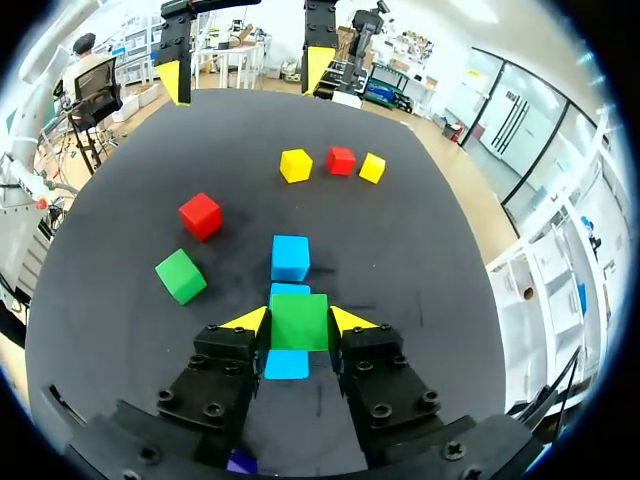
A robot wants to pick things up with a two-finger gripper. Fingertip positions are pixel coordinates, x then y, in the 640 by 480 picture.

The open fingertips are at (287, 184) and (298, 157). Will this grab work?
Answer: Yes

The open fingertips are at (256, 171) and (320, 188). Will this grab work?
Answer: No

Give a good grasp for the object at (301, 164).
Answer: [[269, 164], [318, 178]]

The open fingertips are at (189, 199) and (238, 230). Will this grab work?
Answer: Yes

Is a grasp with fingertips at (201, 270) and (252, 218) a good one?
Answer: No

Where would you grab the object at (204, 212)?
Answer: [[177, 247], [229, 202]]

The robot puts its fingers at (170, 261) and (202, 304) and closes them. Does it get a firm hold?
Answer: Yes

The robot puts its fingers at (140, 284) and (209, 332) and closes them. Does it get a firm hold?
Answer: No

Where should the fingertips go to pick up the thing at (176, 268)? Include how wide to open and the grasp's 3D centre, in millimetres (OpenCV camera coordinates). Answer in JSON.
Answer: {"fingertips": [[153, 263], [223, 301]], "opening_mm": 82, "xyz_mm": [-107, 43, 160]}

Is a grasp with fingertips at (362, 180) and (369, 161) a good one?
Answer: Yes

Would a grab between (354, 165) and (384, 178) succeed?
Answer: Yes

